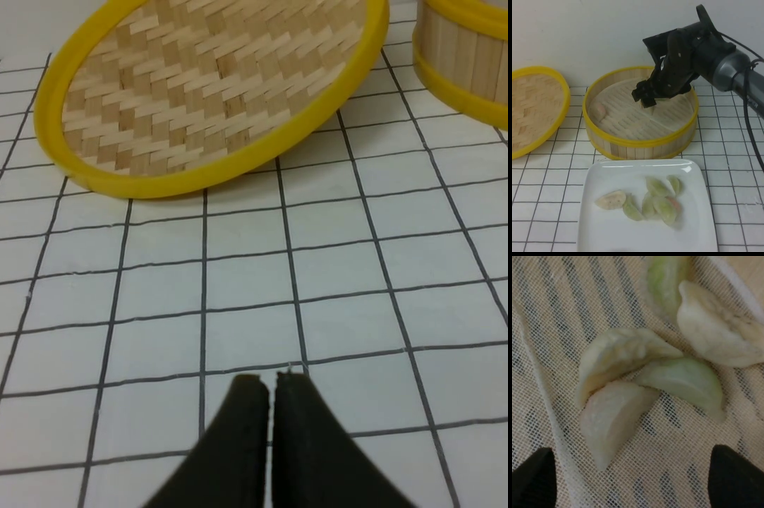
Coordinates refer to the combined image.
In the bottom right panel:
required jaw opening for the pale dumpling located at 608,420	2.9 cm
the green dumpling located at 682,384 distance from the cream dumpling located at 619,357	3.4 cm
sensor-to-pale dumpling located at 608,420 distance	14.7 cm
